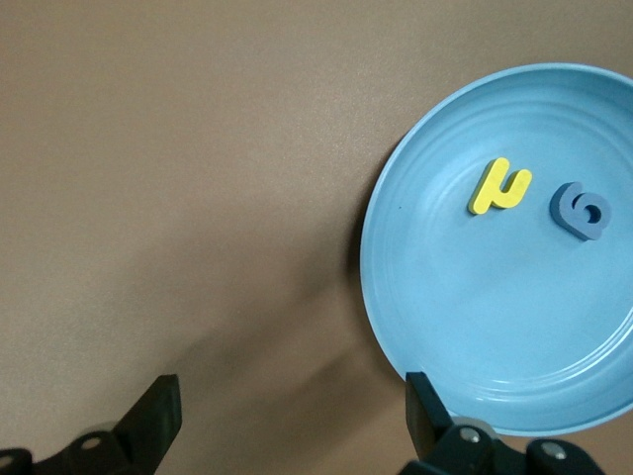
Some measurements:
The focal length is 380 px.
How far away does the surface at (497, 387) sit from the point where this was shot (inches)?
The camera sees the surface at (497, 387) at a depth of 8.6in.
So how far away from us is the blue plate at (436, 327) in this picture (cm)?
The distance from the camera to the blue plate at (436, 327) is 21.8cm.
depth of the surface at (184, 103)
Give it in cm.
The distance between the lens and the surface at (184, 103) is 20.7cm.
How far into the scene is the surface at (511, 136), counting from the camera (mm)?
In camera coordinates, the surface at (511, 136) has a depth of 210mm.
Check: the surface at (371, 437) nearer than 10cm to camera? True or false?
False
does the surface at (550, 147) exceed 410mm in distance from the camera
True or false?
False
